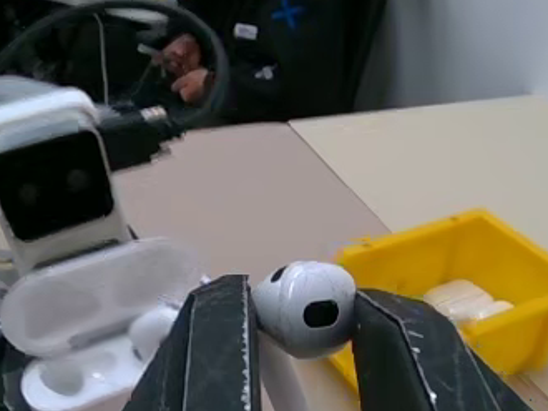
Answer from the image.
Tell me the distance from the viewpoint to pixel (424, 262). (in meters)

0.520m

Of pixel (110, 147) and pixel (291, 391), which has the smaller depth?

pixel (291, 391)

How much is the distance from pixel (334, 233) to pixel (281, 133) (meters)?

0.242m

What is the distance between pixel (424, 262) and pixel (291, 391), measured point to point (meters)?

0.421m

